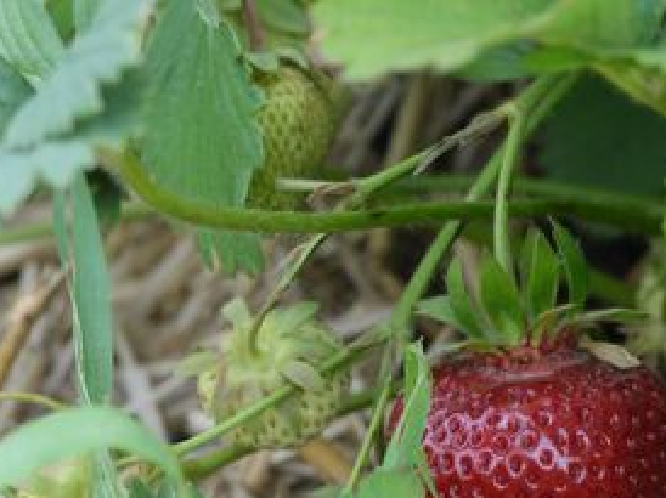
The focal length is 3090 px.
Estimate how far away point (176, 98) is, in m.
0.362
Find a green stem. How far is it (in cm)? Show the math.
Position in the image: (353, 217)
Edges: (139, 197), (645, 222)
Apparent size = √((645 − 139)² + (222 − 197)²) = 507 px
Real size ≈ 5.8 cm
Depth = focal length × real size ÷ apparent size = 3090 × 5.8 ÷ 507 = 35.3 cm
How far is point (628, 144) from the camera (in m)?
0.456
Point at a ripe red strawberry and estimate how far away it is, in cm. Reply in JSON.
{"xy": [540, 443], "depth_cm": 36.0}
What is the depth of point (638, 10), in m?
0.325
